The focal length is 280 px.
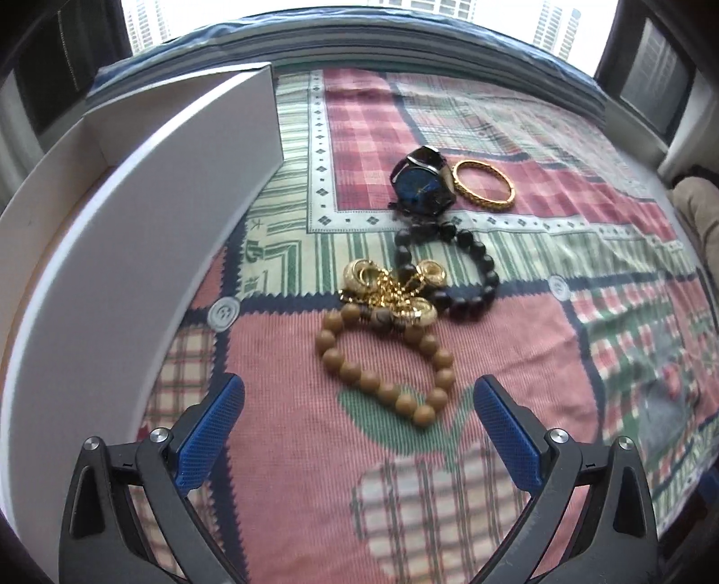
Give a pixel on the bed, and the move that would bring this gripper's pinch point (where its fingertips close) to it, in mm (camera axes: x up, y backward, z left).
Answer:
[561, 359], offset (-7, -17, -139)

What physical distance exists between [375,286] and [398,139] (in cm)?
18.3

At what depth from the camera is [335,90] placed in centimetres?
29.5

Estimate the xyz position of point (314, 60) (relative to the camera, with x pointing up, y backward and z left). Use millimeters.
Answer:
(393, -331, 71)

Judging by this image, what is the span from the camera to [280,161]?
8.60 inches

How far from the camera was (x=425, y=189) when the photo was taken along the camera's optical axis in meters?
0.183

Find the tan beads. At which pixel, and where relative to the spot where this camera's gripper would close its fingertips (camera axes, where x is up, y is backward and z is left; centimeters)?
(386, 373), offset (-0.6, -1.5, -1.6)

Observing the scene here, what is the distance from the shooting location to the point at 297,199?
203 mm

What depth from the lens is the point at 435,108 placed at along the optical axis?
297mm

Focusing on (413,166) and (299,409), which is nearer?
(299,409)

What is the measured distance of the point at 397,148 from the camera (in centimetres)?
24.3

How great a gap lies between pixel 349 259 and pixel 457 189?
0.121 metres

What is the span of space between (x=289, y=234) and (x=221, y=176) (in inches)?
2.45

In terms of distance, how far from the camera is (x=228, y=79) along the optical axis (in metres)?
0.139

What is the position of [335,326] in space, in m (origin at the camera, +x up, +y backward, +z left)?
(-0.016, -0.152, 0.012)

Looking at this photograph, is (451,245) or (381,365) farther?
(451,245)

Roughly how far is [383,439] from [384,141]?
10.24 inches

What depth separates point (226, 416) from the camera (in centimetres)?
9.0
